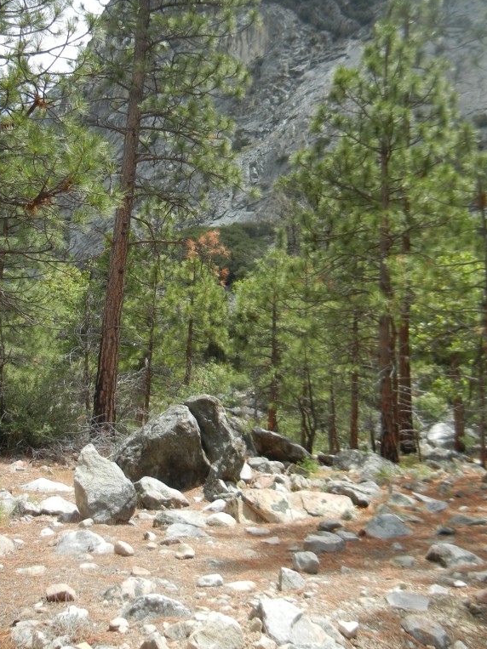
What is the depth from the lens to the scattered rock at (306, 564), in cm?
595.4
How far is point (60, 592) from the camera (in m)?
4.947
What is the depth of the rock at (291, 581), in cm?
548.2
